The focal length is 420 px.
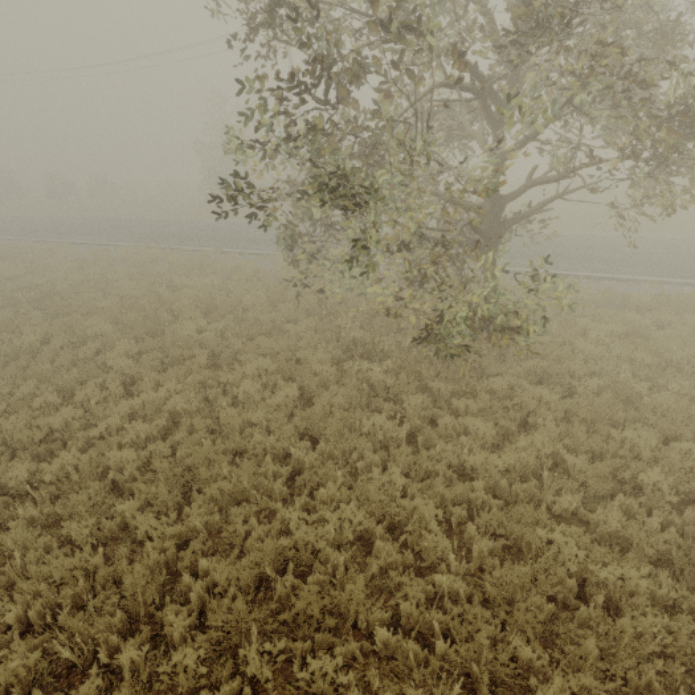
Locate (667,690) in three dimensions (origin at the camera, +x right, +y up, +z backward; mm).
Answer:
(3100, -3323, -4315)

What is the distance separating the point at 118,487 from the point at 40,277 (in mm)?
13880

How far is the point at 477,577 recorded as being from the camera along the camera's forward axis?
211 inches

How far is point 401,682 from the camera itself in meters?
4.35

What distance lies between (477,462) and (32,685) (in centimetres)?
585

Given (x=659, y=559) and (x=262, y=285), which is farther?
(x=262, y=285)

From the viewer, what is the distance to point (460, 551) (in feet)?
18.7

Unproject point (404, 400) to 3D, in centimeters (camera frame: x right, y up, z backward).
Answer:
(109, -102, -830)

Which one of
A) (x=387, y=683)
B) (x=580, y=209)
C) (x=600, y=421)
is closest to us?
(x=387, y=683)

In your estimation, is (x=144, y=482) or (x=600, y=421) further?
(x=600, y=421)

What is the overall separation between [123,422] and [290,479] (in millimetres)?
3584

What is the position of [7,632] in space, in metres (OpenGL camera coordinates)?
(-3.71, -3.09, -4.53)

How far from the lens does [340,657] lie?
162 inches

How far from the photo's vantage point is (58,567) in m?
4.82

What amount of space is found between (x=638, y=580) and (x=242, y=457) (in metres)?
5.63

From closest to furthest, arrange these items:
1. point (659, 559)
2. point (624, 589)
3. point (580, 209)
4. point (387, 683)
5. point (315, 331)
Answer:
point (387, 683)
point (624, 589)
point (659, 559)
point (315, 331)
point (580, 209)

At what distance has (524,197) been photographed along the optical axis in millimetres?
32967

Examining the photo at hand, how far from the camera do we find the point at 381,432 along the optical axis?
7450 mm

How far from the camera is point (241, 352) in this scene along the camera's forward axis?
9.77 meters

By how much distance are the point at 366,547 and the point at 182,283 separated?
11786 millimetres

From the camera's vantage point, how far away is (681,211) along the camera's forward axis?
80.8ft

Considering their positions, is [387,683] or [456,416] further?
[456,416]

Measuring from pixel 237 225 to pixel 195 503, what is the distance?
21804 mm
